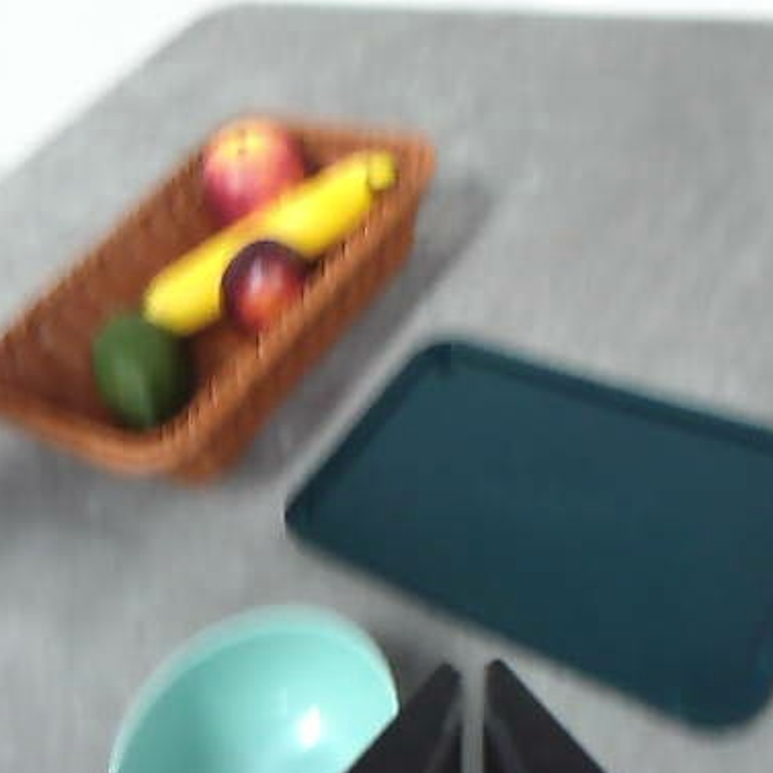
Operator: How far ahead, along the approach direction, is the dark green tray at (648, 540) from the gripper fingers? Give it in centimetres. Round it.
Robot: 29 centimetres.
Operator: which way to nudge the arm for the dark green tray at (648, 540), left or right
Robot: Right.
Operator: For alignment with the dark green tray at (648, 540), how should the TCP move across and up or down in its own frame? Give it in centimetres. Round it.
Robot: 9 centimetres to the right; 12 centimetres down.
